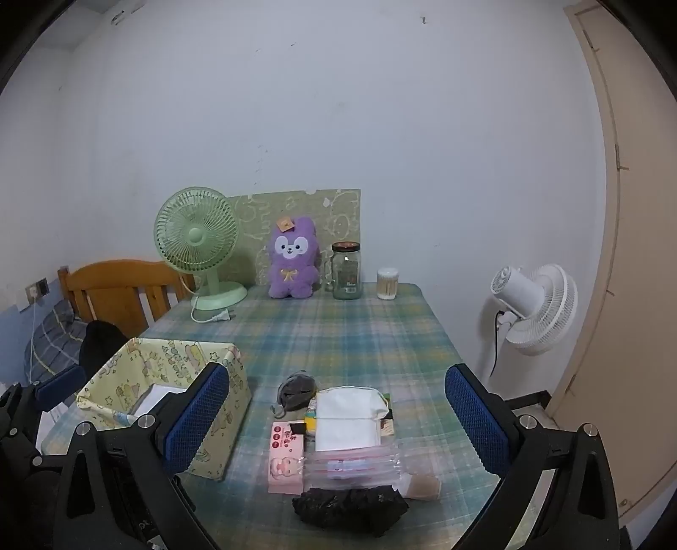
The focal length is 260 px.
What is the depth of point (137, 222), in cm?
72.0
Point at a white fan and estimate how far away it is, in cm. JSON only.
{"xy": [541, 300], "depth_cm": 57.3}
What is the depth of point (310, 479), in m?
0.222
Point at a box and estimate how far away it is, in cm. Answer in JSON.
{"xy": [147, 361], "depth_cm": 32.7}
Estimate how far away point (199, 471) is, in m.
0.206
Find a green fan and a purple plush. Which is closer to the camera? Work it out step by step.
Green fan: pixel (196, 224), depth ≈ 53.1 cm
Purple plush: pixel (295, 249), depth ≈ 67.7 cm
Compare the depths: 53.1 < 67.7
Closer: green fan
